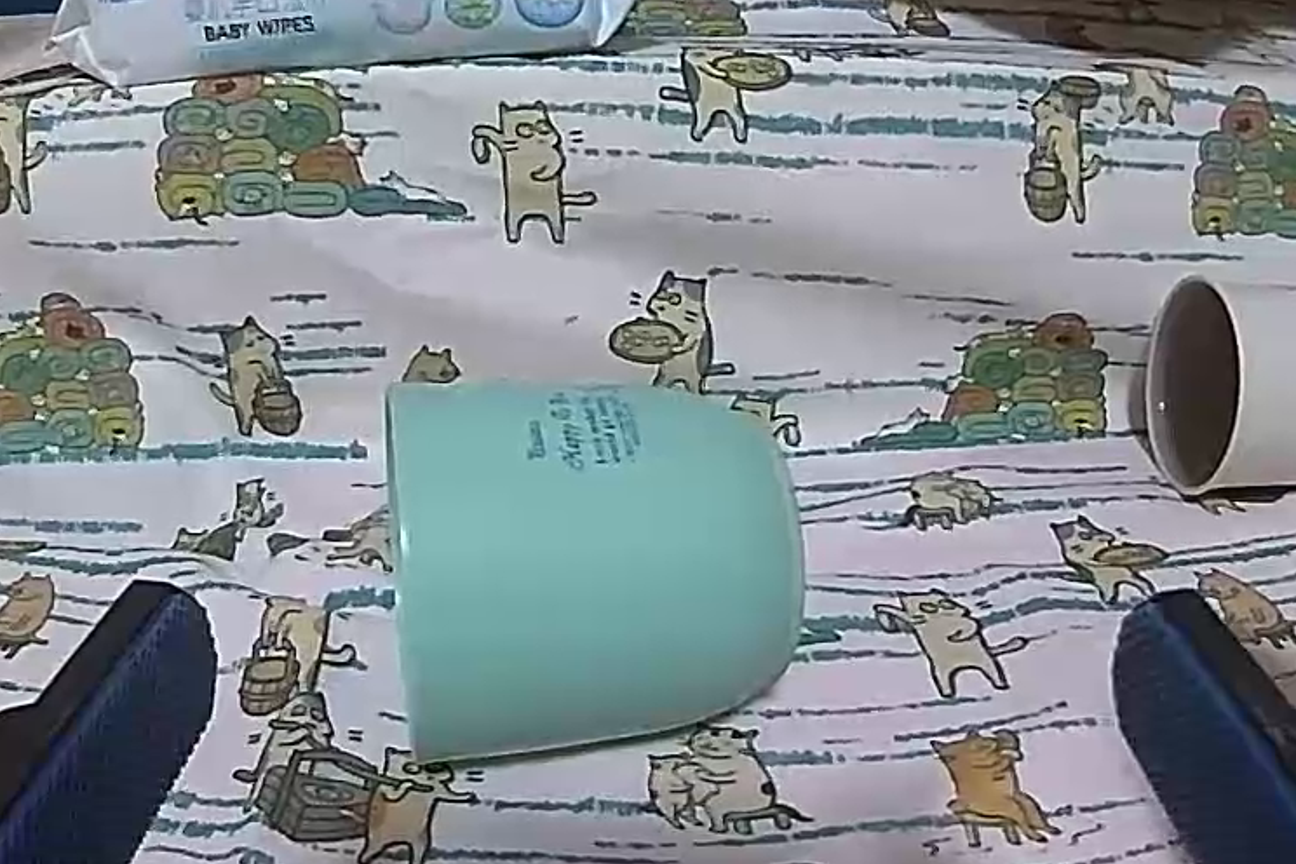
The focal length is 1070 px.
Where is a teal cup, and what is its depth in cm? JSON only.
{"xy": [598, 568], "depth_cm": 21.6}
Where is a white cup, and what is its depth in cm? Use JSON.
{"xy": [1267, 387], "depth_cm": 32.7}
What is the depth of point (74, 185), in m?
0.346
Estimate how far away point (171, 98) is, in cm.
35.1
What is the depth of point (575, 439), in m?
0.229
